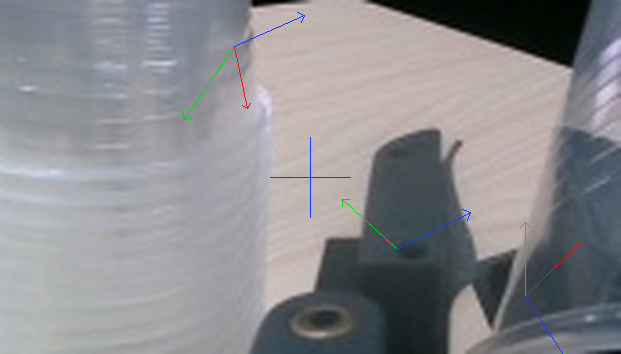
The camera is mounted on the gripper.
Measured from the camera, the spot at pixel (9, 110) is 14.9 cm away.
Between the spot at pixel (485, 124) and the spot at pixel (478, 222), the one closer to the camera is the spot at pixel (478, 222).
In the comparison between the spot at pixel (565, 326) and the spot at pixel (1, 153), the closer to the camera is the spot at pixel (565, 326).
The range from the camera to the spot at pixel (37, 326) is 16.7 cm.
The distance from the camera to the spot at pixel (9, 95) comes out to 14.8 cm.
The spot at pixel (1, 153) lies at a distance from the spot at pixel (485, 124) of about 32.8 cm.
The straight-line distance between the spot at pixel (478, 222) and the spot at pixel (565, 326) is 26.2 cm.
